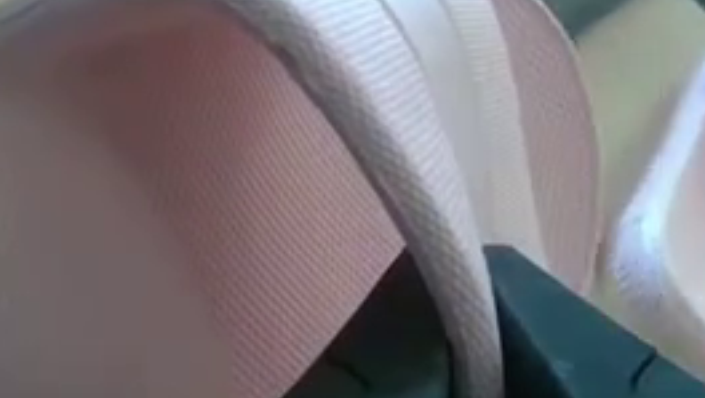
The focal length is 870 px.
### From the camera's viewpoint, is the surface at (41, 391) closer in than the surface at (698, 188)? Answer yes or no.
Yes

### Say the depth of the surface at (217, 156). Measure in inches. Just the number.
5.9

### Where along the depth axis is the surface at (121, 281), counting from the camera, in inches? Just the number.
5.9

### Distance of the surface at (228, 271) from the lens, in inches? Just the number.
6.1

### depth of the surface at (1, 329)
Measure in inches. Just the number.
5.5

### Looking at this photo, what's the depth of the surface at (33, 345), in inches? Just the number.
5.6

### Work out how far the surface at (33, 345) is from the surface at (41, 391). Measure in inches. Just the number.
0.3

